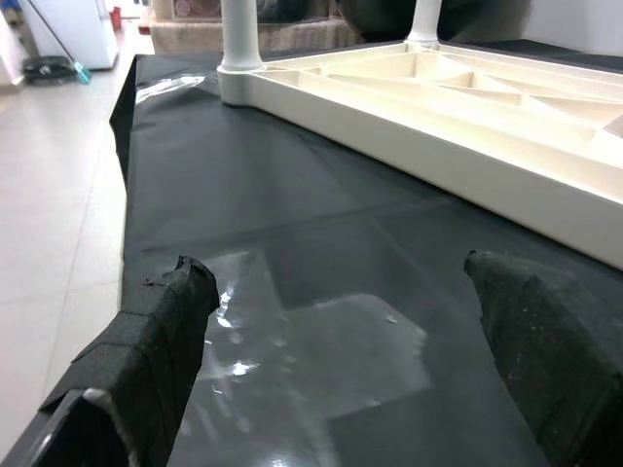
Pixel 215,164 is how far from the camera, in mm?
From the viewpoint of this photo, pixel 215,164 is 315 mm away.
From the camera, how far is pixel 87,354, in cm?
In this image, the depth of pixel 87,354 is roughly 6.5 cm.
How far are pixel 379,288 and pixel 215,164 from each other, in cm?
The direct distance between pixel 379,288 and pixel 215,164 works out to 17.9 cm.
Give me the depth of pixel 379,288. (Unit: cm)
Seen from the camera, pixel 379,288 lies at a depth of 20.1 cm.
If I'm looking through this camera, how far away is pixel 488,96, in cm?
Pixel 488,96 sits 39.9 cm from the camera.
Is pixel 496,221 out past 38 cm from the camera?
no
